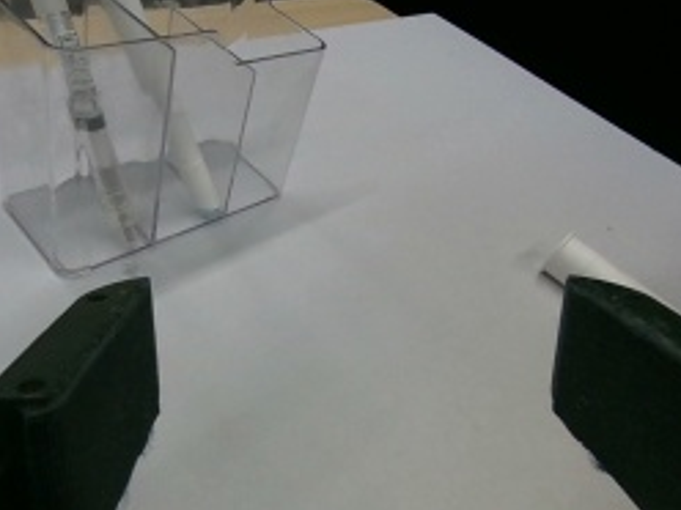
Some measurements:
**Which has more distance from the camera: the surface at [470, 415] or the surface at [531, 256]?**
the surface at [531, 256]

**what depth is the holder near [171, 124] at**
225 mm

**Estimate how far from the lens the surface at [262, 69] is.**
242 mm

**I want to know how far the surface at [23, 259] is from the camera.**
241 mm

